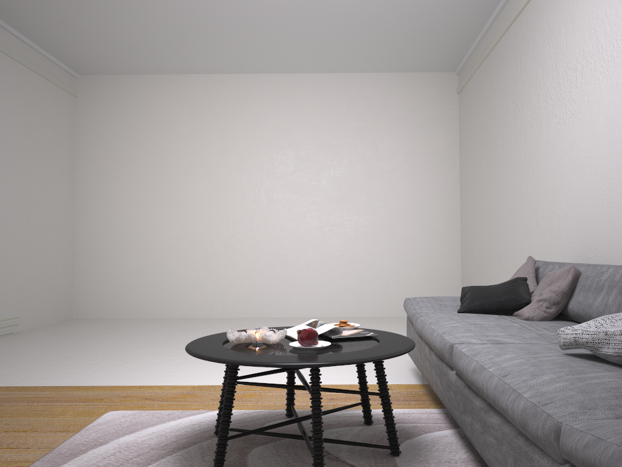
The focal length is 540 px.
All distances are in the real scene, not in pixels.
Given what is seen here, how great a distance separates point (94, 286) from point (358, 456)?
589 cm

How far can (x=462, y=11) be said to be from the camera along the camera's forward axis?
534cm

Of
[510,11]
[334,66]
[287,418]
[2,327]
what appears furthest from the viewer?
[334,66]

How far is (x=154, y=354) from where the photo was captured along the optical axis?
175 inches

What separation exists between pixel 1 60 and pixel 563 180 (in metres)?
5.53

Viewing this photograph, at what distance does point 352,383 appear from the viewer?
339 cm

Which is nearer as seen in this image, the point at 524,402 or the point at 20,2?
the point at 524,402

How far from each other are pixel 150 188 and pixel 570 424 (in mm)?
6680

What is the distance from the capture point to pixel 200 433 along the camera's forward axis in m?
2.39

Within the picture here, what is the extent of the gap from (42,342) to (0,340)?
49cm

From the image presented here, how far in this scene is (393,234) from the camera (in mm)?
7044

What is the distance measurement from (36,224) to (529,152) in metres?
5.35

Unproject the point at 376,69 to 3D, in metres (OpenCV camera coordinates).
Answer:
(0.57, -2.14, 6.98)

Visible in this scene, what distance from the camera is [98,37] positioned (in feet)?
19.4

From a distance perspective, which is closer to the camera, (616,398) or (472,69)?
(616,398)

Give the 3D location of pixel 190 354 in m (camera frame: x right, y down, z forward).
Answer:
(-0.53, 0.45, 2.01)

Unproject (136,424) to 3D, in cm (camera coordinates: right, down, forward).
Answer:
(-92, 89, 253)

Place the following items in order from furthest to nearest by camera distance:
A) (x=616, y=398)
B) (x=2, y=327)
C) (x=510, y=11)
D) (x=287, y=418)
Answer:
1. (x=2, y=327)
2. (x=510, y=11)
3. (x=287, y=418)
4. (x=616, y=398)

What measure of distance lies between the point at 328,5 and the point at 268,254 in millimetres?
3193

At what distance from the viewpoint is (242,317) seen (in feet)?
23.0

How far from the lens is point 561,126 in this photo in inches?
153

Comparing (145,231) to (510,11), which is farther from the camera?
(145,231)

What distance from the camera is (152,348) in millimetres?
4745
